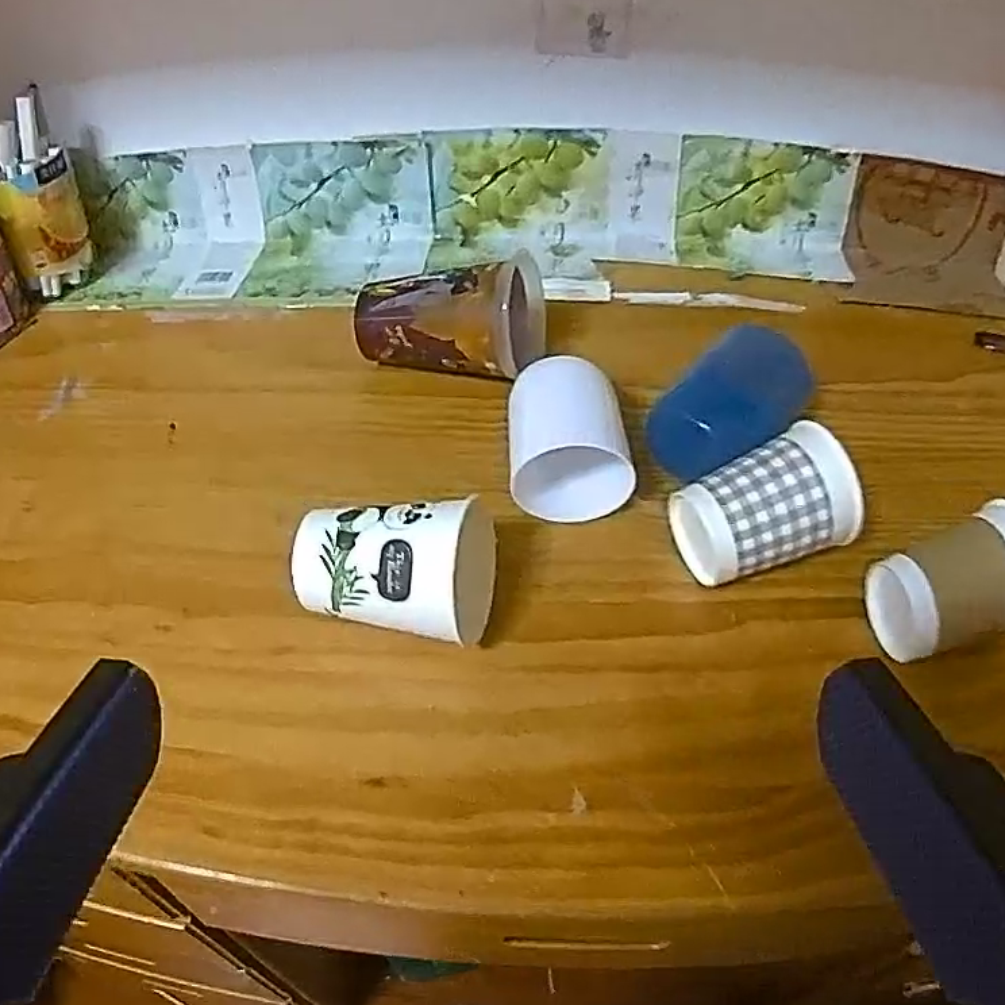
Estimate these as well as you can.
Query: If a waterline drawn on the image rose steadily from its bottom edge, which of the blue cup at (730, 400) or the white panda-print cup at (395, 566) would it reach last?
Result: the blue cup
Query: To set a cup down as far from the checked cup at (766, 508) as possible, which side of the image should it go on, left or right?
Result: left
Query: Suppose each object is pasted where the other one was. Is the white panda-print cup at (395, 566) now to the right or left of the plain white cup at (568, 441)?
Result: right
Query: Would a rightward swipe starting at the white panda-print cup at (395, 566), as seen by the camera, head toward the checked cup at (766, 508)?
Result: yes
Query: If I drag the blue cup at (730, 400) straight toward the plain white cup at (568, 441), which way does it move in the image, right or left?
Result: left
